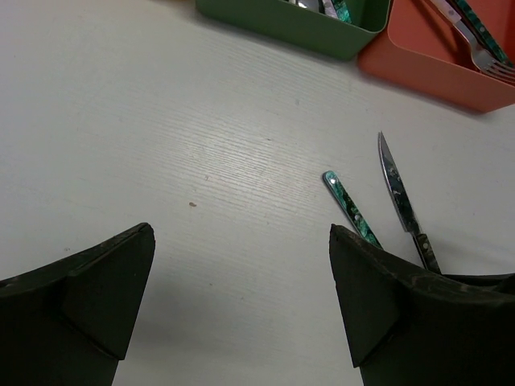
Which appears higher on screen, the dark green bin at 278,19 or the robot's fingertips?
the dark green bin at 278,19
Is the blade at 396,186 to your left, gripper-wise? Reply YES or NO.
NO
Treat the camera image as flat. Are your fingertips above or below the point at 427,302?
above
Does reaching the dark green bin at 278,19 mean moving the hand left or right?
right
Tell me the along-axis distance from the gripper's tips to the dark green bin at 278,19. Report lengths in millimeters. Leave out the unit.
241
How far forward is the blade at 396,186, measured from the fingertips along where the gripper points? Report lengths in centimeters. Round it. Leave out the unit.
14
